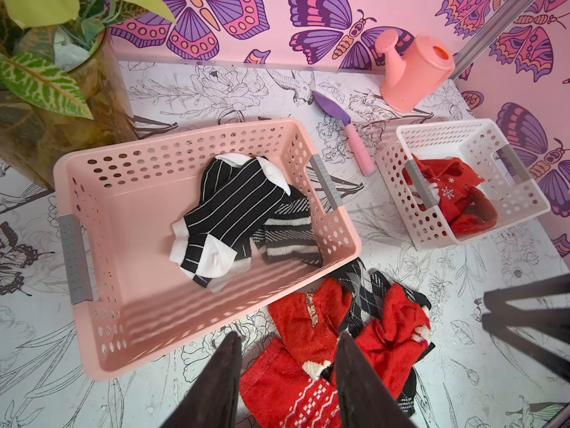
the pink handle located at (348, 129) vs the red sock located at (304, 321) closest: The red sock.
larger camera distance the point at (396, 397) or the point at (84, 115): The point at (396, 397).
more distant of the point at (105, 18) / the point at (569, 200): The point at (569, 200).
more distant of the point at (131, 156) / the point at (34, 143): The point at (131, 156).
